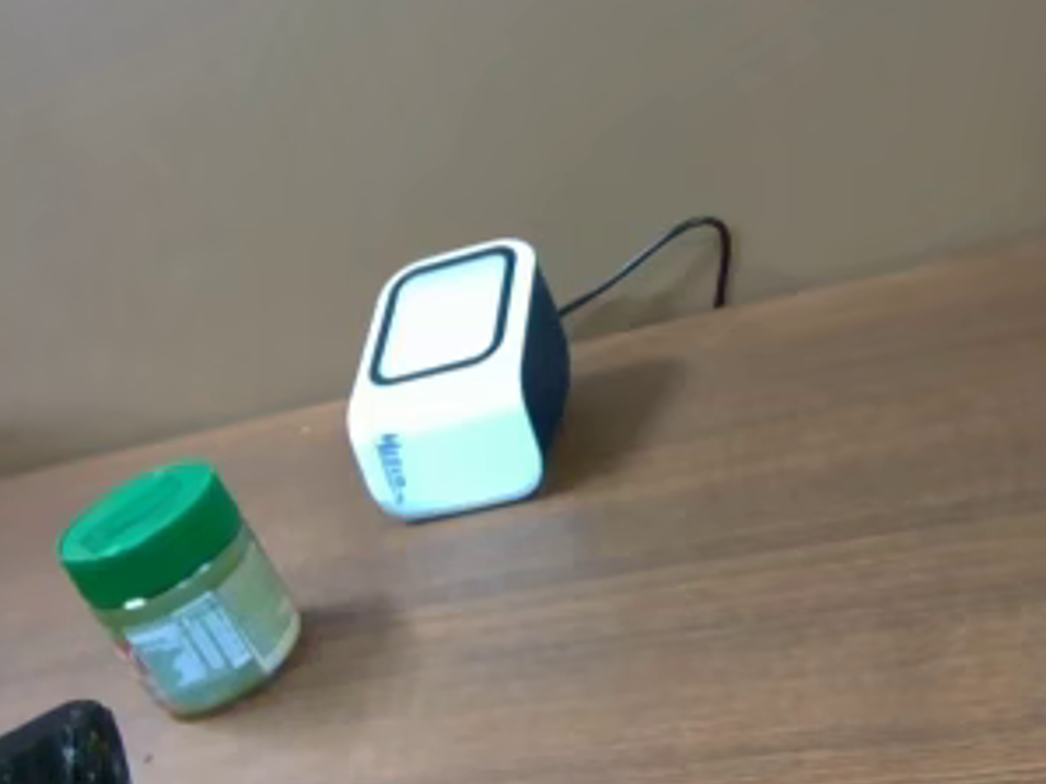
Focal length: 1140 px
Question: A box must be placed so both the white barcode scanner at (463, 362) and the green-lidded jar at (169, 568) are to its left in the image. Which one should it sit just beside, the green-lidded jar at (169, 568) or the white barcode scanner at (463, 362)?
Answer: the white barcode scanner

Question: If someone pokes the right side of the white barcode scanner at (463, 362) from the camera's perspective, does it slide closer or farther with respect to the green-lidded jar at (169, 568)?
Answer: closer

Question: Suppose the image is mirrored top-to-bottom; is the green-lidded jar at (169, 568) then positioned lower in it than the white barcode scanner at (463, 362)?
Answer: no

